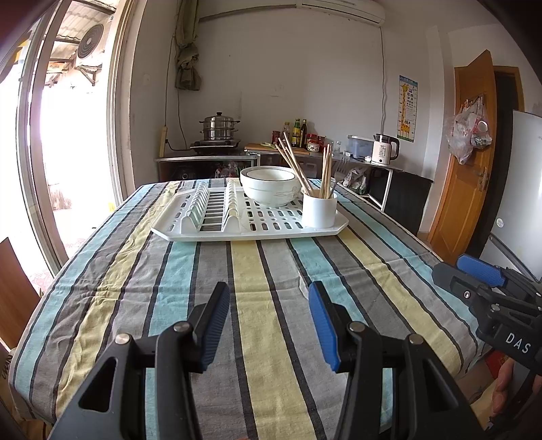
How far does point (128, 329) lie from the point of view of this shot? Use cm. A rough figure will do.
Approximately 18 centimetres.

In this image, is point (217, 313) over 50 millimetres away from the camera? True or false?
True.

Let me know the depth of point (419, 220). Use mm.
The depth is 1769 millimetres.

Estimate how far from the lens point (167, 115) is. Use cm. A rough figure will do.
127 centimetres, roughly.

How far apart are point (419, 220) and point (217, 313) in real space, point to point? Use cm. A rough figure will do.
I get 233 centimetres.

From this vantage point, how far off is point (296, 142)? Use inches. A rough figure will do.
64 inches from the camera.

